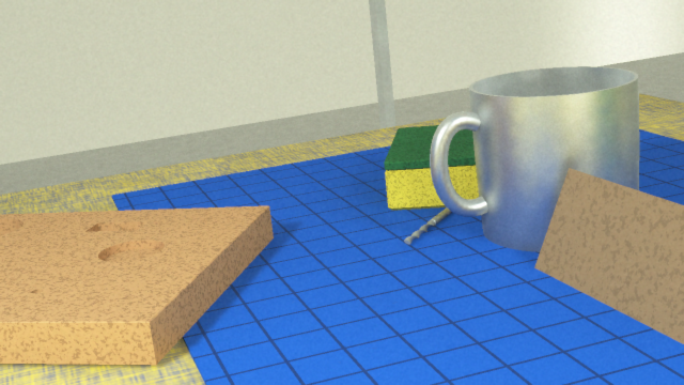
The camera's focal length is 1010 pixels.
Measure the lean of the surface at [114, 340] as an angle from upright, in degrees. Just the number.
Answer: 0
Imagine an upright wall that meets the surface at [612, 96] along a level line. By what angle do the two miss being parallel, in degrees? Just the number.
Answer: 0
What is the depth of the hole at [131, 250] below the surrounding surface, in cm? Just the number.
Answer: 0.5
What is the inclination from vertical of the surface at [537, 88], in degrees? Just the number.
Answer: 0
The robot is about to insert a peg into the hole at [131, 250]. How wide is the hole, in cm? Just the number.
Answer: 3.6
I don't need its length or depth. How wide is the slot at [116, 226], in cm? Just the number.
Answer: 1.7
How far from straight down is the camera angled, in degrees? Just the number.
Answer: 75
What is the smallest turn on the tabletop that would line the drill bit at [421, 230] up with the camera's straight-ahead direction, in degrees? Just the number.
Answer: 30
